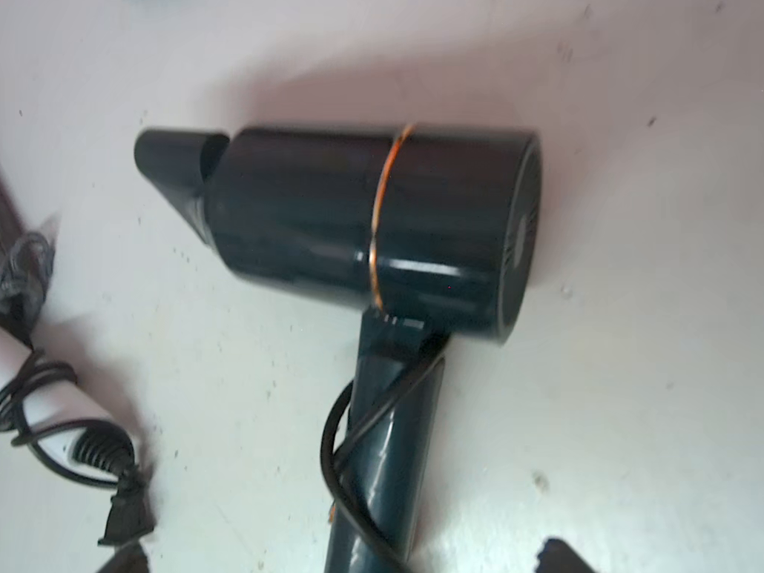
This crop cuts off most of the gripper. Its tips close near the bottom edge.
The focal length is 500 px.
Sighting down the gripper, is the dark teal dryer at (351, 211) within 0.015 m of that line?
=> no
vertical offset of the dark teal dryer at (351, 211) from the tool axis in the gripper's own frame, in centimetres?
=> Up by 3.4 cm.
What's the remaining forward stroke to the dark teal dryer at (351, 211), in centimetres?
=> Roughly 9.5 cm.
